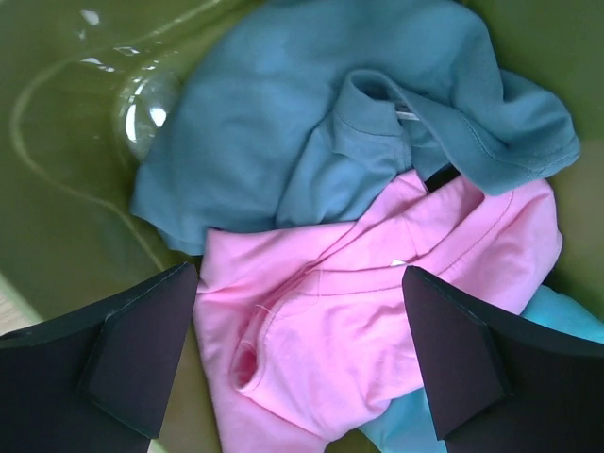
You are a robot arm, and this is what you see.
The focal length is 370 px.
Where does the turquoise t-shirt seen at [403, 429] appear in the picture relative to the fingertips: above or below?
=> Below
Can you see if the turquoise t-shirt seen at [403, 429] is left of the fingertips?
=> No
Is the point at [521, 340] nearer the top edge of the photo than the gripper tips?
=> No
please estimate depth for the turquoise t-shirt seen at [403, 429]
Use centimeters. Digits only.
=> 28.7
